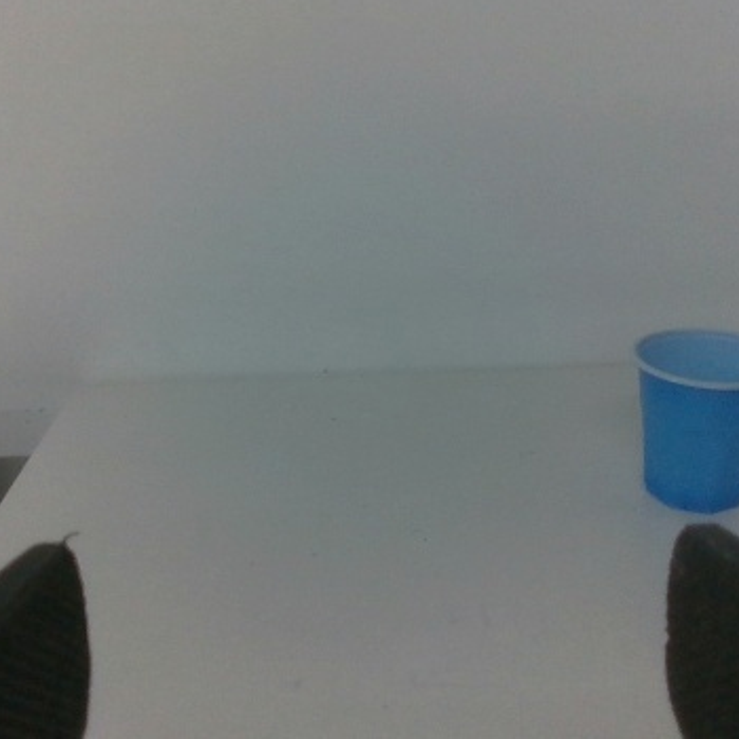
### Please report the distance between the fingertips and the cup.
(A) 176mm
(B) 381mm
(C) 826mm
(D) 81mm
B

